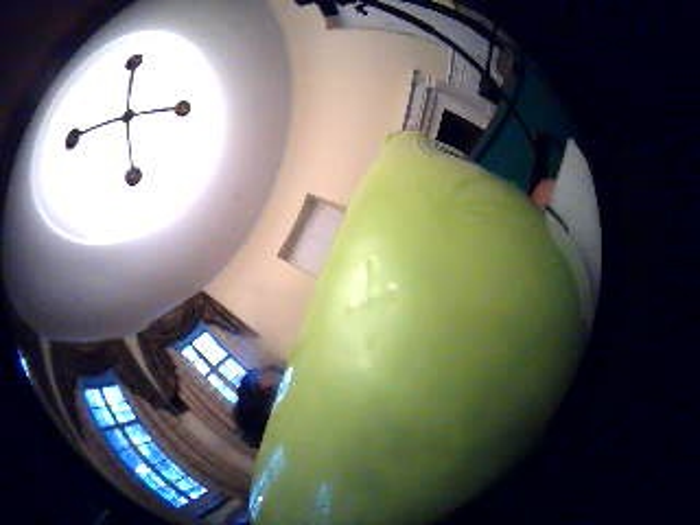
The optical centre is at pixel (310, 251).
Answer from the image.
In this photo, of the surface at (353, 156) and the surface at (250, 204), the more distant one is the surface at (250, 204).
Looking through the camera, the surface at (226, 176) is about 268 centimetres away.
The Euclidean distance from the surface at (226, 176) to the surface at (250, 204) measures 90 centimetres.
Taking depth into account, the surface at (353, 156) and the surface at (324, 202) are 117 centimetres apart.
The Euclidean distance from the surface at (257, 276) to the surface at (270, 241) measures 84 centimetres.
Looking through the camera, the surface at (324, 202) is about 372 centimetres away.
